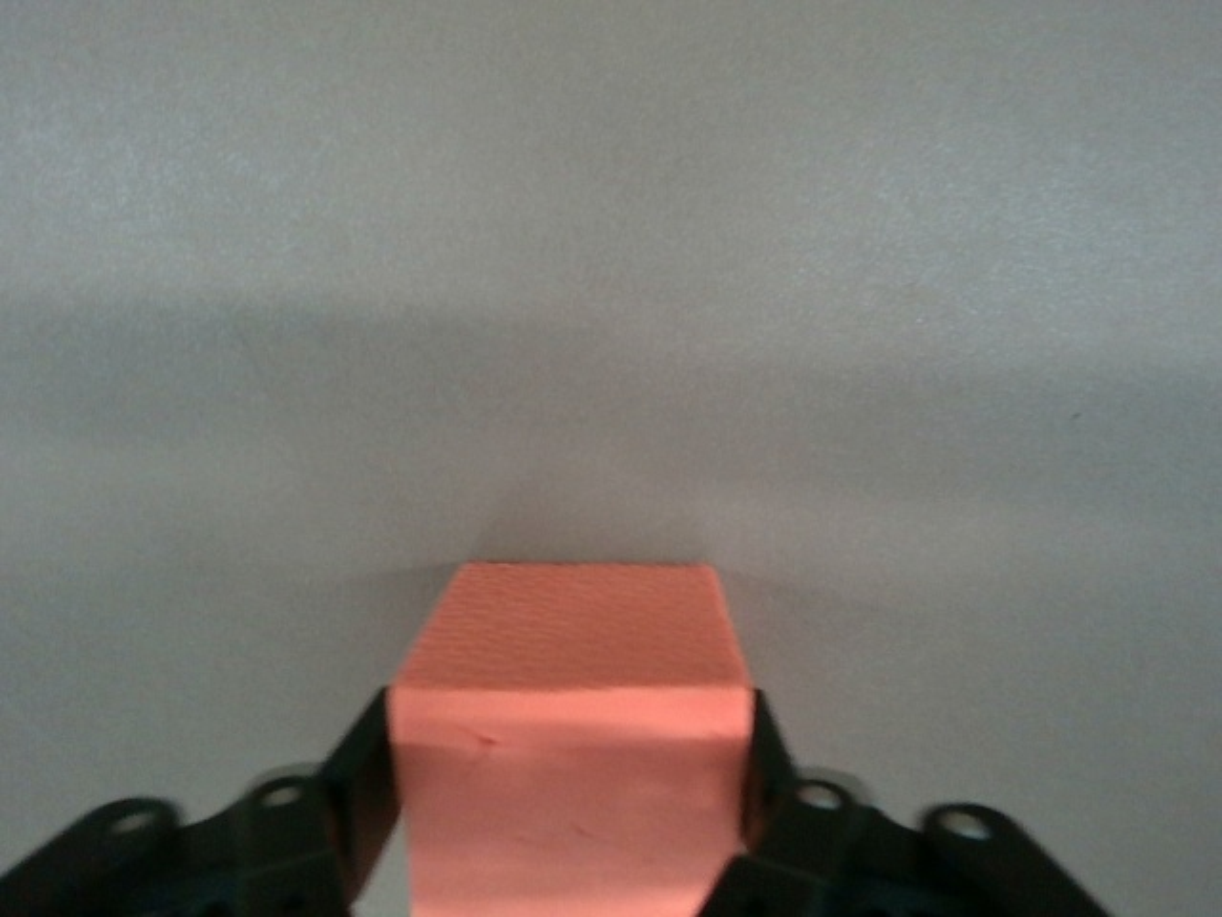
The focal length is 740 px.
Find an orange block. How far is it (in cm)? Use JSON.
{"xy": [569, 698], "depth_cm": 12.0}
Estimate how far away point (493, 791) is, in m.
0.122
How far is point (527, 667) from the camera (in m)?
0.127
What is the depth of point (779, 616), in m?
0.176
